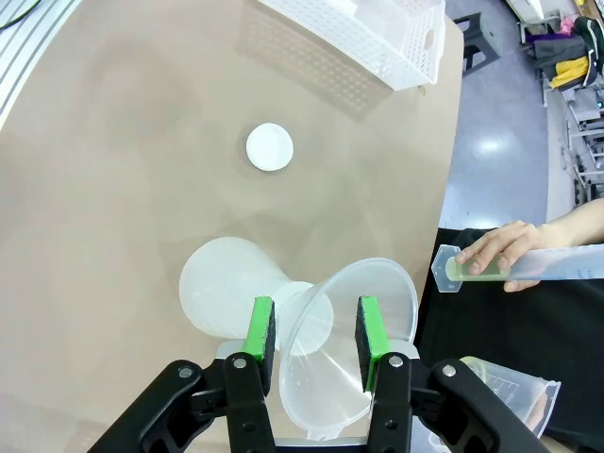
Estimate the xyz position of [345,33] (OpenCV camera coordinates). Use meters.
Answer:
(0.055, -0.257, 0.391)

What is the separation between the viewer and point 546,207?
2.746 metres

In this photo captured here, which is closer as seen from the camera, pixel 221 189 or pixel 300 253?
pixel 221 189

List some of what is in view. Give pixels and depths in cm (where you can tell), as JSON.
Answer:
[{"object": "solutions", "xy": [488, 276], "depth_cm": 35.0}, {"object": "clear funnel", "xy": [351, 325]}, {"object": "translucent white conical flask", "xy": [226, 287], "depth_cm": 34.4}, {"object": "small white round cap", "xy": [270, 147], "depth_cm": 37.3}]

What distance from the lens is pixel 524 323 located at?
40.5 cm

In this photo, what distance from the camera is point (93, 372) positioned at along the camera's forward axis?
0.277 metres

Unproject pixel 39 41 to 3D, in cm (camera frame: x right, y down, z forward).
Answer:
(-28.3, -20.2, 24.3)

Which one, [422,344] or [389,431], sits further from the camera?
[422,344]

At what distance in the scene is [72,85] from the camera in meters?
0.269

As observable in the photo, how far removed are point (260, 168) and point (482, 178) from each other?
2155 millimetres

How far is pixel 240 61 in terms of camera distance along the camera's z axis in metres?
0.362

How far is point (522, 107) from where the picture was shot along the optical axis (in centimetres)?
253.6

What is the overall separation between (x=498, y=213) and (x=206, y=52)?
240.1 centimetres

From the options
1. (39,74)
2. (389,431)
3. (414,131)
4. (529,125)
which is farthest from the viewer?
(529,125)

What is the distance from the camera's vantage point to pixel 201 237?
34.0 cm

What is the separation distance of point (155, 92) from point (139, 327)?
0.794 ft

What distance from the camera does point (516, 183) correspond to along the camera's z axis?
2372 mm

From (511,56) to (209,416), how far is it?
3.556m
